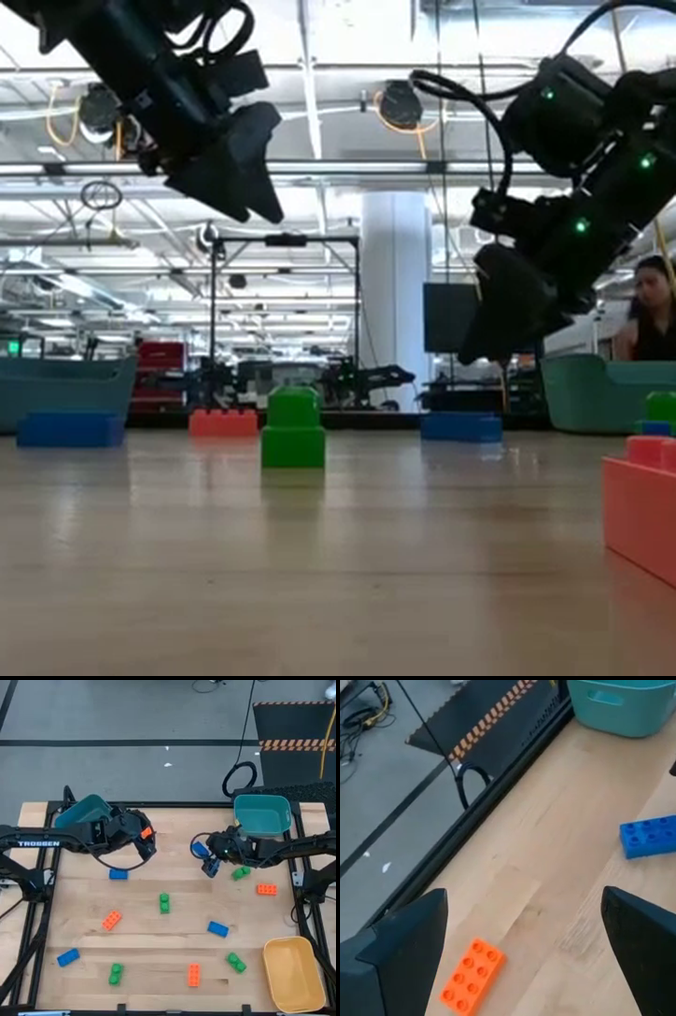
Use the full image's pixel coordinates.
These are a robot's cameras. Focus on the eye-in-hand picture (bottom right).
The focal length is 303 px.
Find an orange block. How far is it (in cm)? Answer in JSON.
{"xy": [472, 976], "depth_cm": 26.8}
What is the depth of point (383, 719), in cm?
235.4
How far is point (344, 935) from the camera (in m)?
1.384
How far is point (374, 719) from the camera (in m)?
2.336
